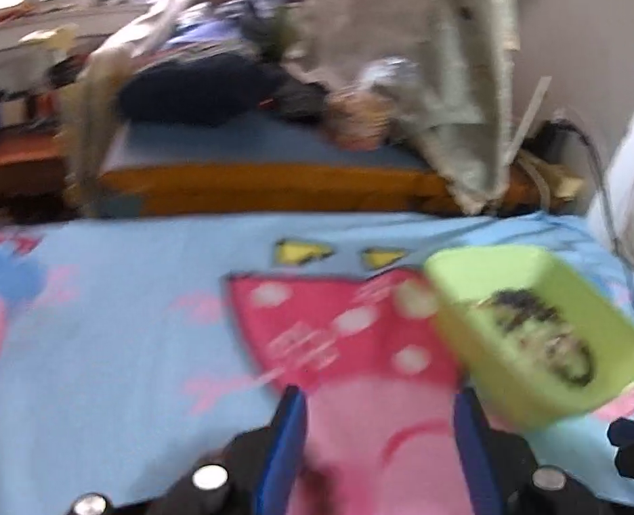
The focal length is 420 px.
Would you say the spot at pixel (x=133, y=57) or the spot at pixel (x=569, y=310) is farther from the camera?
Looks like the spot at pixel (x=133, y=57).
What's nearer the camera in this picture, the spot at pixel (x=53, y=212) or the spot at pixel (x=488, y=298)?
That's the spot at pixel (x=488, y=298).
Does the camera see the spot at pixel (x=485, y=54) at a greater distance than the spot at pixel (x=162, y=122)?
nope
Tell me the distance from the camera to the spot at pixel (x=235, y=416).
The depth is 22.9 centimetres.
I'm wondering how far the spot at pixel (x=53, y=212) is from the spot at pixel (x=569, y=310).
Around 145.2 centimetres, point to point.
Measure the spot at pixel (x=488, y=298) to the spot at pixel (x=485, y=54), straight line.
29.6 centimetres or so.
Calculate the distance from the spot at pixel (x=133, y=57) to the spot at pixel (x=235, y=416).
It's about 111.5 centimetres.
